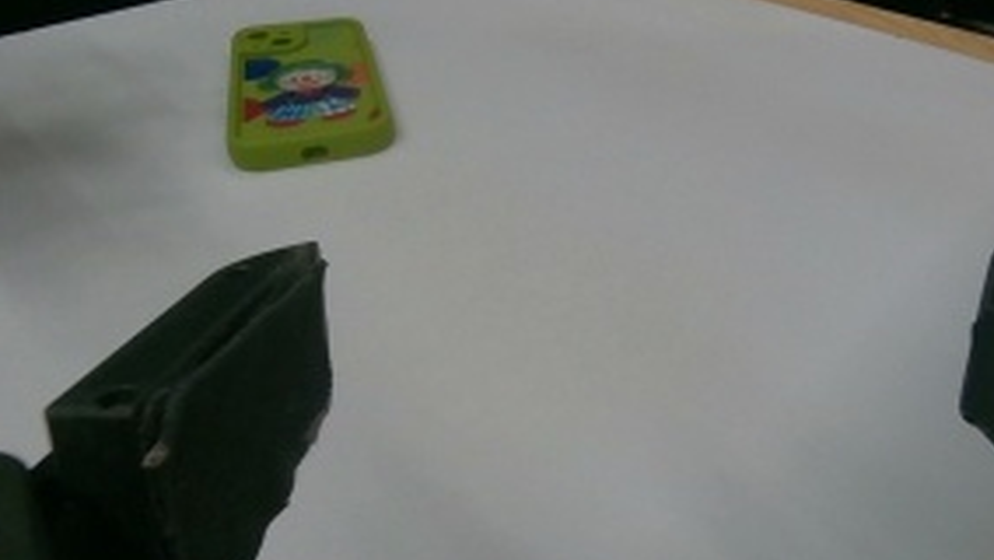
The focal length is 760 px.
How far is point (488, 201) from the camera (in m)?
0.32
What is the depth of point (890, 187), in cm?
32.8
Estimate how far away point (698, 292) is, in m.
0.27
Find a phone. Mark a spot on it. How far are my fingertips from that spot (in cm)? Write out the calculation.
Where the fingertips would meet: at (629, 287), depth ~ 11.2 cm
Phone: at (309, 103), depth ~ 37.4 cm
Ahead = object depth - fingertip depth = 37.4 - 11.2 = 26.2 cm
Right of the fingertips ~ -13.6 cm
Down from the fingertips ~ -7.5 cm
Total distance = sqrt(ahead**2 + right**2 + down**2) = sqrt(26.2**2 + (-13.6)**2 + (-7.5)**2) = 30.5 cm
